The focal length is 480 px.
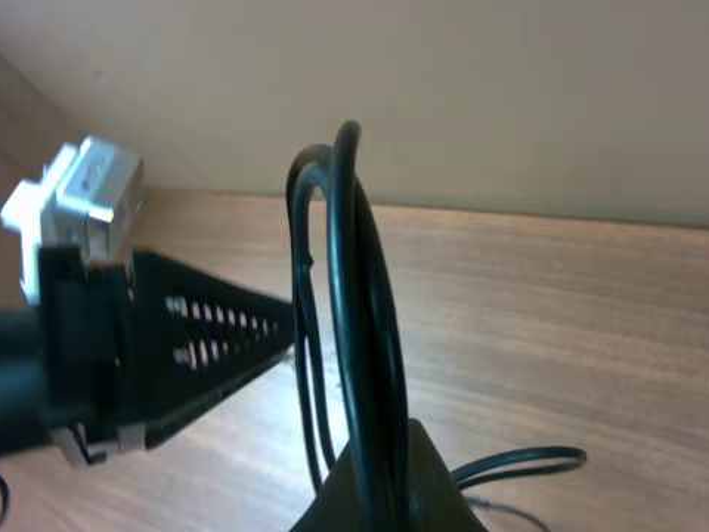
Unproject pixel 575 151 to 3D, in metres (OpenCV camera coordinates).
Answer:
(0.231, -0.120, 0.482)

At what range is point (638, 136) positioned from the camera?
435 millimetres

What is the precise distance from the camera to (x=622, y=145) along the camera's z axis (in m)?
0.452

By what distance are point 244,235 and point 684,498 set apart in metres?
0.649

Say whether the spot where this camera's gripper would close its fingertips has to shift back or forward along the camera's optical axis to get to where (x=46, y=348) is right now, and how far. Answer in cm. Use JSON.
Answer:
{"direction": "forward", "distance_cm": 6.7}

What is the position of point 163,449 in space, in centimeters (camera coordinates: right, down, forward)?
(-23.6, 22.8, 61.2)

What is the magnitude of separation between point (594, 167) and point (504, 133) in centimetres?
10.3

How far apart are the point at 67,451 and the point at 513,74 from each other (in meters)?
0.433

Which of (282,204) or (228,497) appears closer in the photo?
(228,497)

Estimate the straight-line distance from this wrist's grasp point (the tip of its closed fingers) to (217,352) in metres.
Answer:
0.123

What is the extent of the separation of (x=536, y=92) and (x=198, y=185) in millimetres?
633

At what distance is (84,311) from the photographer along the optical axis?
0.569 ft

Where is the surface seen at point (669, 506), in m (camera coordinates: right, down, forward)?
(0.261, 0.199, 0.373)

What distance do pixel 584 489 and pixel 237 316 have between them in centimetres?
36.3

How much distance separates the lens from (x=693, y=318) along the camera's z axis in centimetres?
44.1

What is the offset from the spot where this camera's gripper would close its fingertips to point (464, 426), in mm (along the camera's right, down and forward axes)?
(104, 127, 383)

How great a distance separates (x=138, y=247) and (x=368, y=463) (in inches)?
35.32

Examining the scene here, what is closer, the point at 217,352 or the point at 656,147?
the point at 217,352

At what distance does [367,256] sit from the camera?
0.250 feet

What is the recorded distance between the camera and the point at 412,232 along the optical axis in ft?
2.109

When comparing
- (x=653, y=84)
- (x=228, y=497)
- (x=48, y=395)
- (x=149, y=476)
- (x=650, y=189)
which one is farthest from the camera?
(x=149, y=476)

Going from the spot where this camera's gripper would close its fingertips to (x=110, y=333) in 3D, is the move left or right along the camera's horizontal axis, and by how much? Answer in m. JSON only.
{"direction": "left", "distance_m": 0.093}

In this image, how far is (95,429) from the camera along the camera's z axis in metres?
0.172

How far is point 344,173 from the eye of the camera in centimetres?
8.0

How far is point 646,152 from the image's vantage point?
44.7 centimetres

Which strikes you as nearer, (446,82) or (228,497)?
(446,82)

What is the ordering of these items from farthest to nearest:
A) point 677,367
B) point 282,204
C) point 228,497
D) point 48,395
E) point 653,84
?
point 282,204, point 228,497, point 677,367, point 653,84, point 48,395
